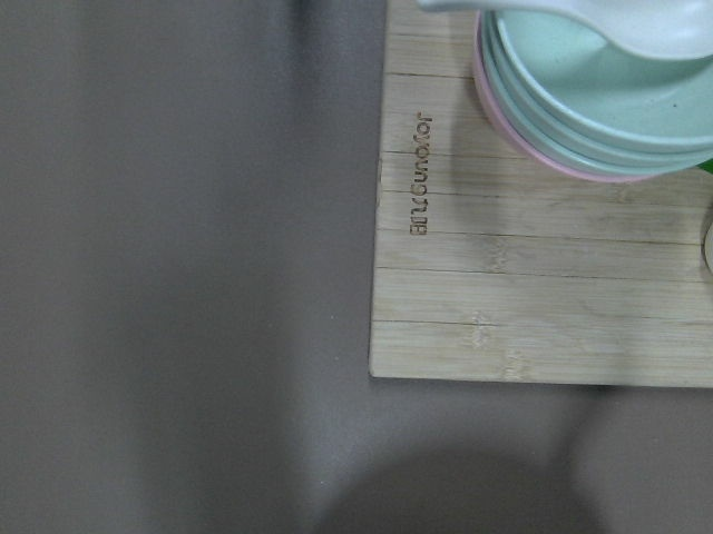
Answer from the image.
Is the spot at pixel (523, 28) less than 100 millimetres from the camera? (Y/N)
N
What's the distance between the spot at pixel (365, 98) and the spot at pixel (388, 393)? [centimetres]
About 17.7 centimetres
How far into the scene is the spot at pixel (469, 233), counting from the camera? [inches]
About 11.8 inches
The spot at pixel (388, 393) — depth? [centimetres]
About 31.0 centimetres
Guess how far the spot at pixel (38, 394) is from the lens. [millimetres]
About 306 millimetres
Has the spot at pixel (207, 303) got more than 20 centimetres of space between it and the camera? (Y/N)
Y
